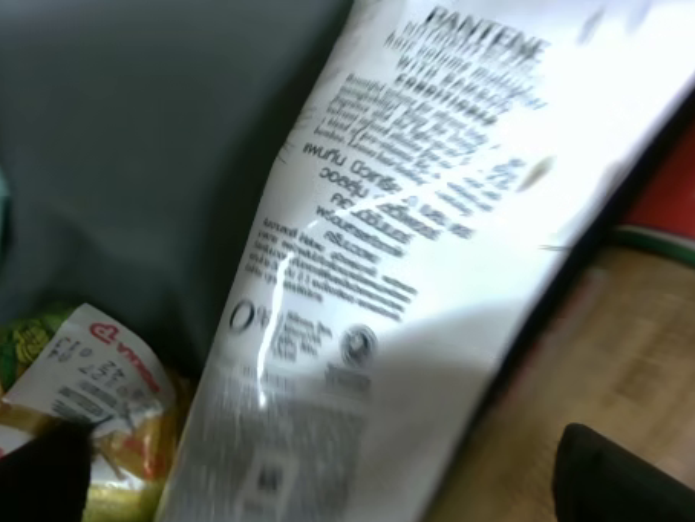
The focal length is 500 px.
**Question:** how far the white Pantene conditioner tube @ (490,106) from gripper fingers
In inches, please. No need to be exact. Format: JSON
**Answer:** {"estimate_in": 3}

